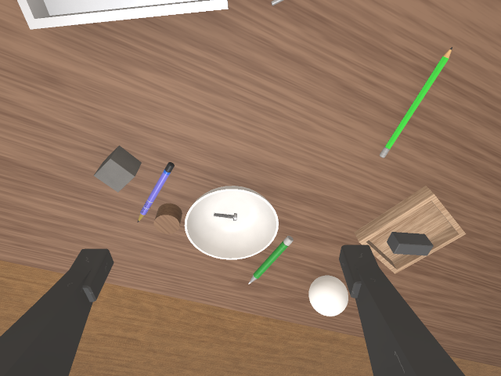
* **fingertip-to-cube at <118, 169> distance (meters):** 0.297
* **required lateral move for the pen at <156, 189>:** left
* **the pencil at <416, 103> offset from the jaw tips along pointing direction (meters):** 0.279
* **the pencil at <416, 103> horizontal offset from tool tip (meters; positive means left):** -0.209
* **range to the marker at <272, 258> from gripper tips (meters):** 0.402
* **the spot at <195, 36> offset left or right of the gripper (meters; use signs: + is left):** +0.047
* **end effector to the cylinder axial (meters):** 0.245
